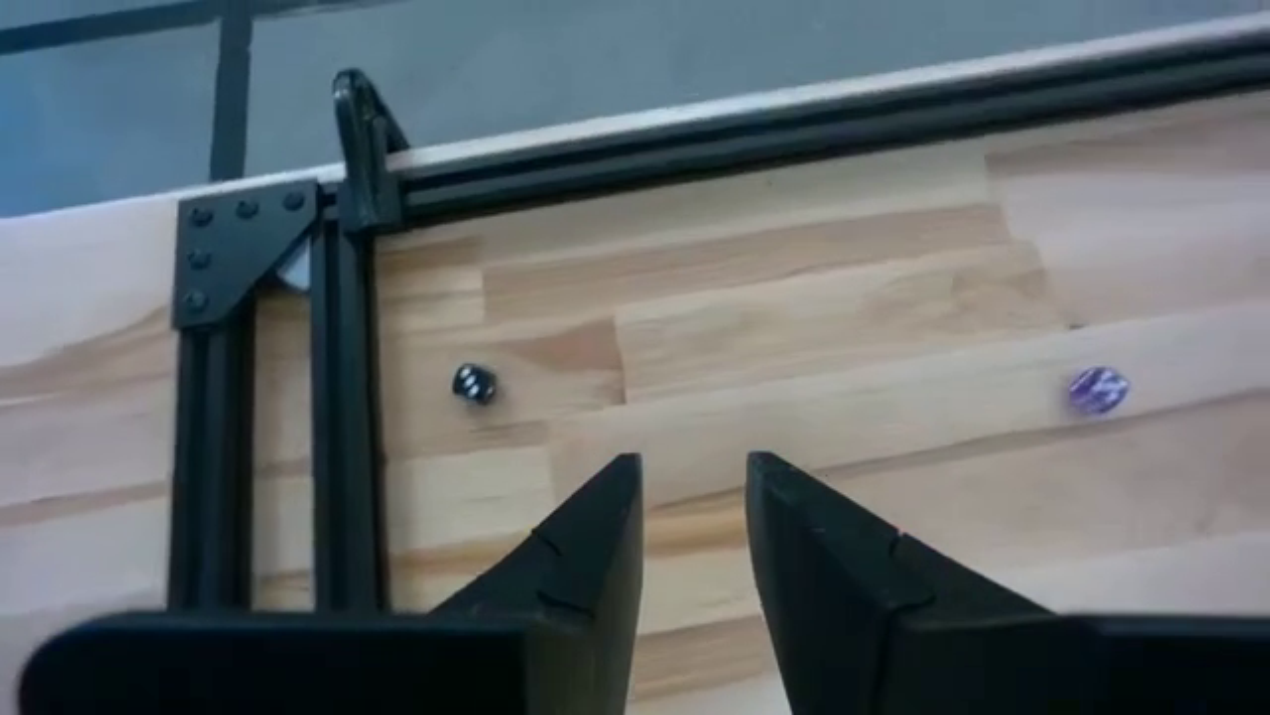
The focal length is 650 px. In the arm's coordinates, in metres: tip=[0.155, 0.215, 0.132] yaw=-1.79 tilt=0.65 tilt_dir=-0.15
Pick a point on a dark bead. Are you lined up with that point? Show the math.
Dark bead: pixel (473, 382)
Where the gripper would land if it went straight down: (687, 524)
Gap right in the image ≈ -0.084 m
Gap up in the image ≈ 0.055 m
Image right, in the arm's axes = (cos(yaw), sin(yaw)) = (cos(-1.79), sin(-1.79)) = (-0.217, -0.976)
Image up, in the arm's axes = (-sin(yaw), cos(yaw)) = (0.976, -0.217)
Move = gap right × image right + gap up × image up = -0.084 × (-0.217, -0.976) + 0.055 × (0.976, -0.217) = (0.072, 0.070) m
Target = tip + move = (0.155, 0.215) + (0.072, 0.070) = (0.227, 0.285) m
Length of the move = √(0.072² + 0.070²) = 0.100 m
Lined up (within 0.02 m)? 0.100 ≥ 0.02, so no
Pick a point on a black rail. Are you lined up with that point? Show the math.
Black rail: pixel (794, 130)
Where the gripper would land if it went straight down: (687, 524)
Gap right in the image ≈ 0.050 m
Gap up in the image ≈ 0.166 m
Image right, in the arm's axes = (cos(yaw), sin(yaw)) = (cos(-1.79), sin(-1.79)) = (-0.217, -0.976)
Image up, in the arm's axes = (-sin(yaw), cos(yaw)) = (0.976, -0.217)
Move = gap right × image right + gap up × image up = 0.050 × (-0.217, -0.976) + 0.166 × (0.976, -0.217) = (0.151, -0.085) m
Target = tip + move = (0.155, 0.215) + (0.151, -0.085) = (0.306, 0.130) m
Length of the move = √(0.151² + (-0.085)²) = 0.173 m
Lined up (within 0.02 m)? 0.173 ≥ 0.02, so no
